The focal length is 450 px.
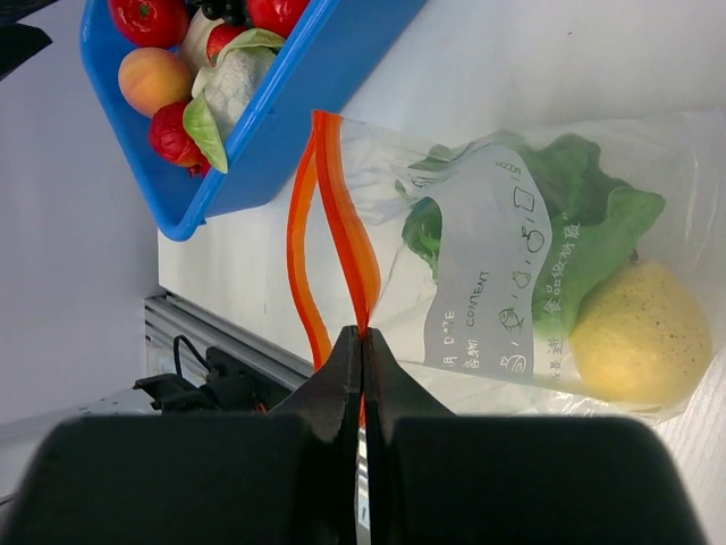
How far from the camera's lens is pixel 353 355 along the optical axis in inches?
4.48

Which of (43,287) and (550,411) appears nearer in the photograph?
(550,411)

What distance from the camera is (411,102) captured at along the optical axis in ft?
1.317

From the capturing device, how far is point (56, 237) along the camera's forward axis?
0.660 metres

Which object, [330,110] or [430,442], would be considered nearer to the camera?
[430,442]

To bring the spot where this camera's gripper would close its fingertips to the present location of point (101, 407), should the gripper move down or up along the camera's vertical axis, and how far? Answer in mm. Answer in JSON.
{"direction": "down", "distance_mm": 117}

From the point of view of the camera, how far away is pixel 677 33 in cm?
27.6

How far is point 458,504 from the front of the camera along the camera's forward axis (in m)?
0.030

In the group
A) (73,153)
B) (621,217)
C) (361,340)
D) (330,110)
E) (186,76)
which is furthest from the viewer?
(73,153)

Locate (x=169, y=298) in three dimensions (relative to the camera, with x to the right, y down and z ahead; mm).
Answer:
(-343, 36, 766)

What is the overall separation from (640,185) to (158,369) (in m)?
0.794

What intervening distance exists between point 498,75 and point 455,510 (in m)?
0.377

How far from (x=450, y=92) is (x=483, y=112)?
0.120ft

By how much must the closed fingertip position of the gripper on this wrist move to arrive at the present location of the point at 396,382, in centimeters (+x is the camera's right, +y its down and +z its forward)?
(0.8, 0.3, -5.3)

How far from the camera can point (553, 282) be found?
0.779 ft

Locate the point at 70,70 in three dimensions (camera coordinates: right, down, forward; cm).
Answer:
(-41.8, -29.1, 61.9)

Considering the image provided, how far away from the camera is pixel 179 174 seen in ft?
1.640

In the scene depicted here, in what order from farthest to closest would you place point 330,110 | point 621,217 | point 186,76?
point 186,76 → point 330,110 → point 621,217

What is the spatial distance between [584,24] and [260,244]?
16.17 inches

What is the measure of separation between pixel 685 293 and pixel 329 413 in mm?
243

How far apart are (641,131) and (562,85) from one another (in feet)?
0.214

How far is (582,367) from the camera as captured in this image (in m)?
0.245

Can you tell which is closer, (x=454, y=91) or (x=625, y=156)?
(x=625, y=156)

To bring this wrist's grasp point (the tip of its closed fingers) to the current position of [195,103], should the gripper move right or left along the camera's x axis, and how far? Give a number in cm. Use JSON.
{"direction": "left", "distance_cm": 14.7}

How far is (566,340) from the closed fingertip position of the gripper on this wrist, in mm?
147

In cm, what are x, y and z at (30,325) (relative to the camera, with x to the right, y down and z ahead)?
(-51.1, 7.2, 66.4)

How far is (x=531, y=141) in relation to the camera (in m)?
0.333
